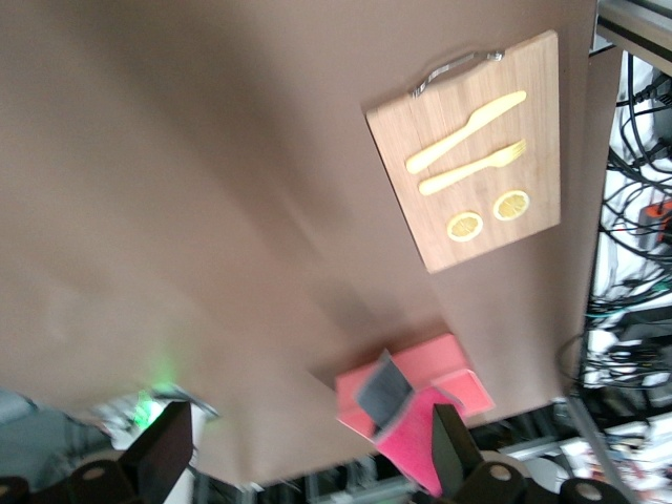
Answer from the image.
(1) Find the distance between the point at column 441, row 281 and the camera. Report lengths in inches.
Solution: approx. 30.4 inches
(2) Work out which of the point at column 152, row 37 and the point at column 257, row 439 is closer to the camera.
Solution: the point at column 152, row 37
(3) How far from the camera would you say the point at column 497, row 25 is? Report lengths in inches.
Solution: approx. 18.0 inches
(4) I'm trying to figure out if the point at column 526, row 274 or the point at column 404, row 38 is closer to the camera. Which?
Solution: the point at column 404, row 38
